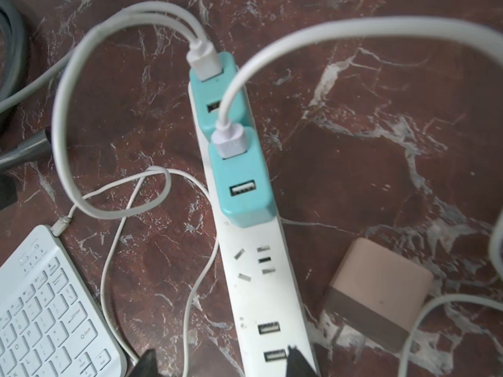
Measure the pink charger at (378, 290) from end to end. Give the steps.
Physical span ≈ 4.4 cm
Opposite edges: (357, 330), (398, 255)
Span in pixels = √((398 - 357)² + (330 - 255)²) = 85 px
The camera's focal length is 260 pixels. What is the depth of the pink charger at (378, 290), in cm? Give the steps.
Depth = focal length · physical span / span in pixels = 260 · 4.4 / 85 = 13.5 cm
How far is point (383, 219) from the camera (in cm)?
16.9
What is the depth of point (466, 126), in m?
0.16
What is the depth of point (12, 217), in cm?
26.4
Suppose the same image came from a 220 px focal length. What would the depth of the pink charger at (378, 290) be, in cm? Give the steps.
Depth = focal length · physical span / span in pixels = 220 · 4.4 / 85 = 11.4 cm
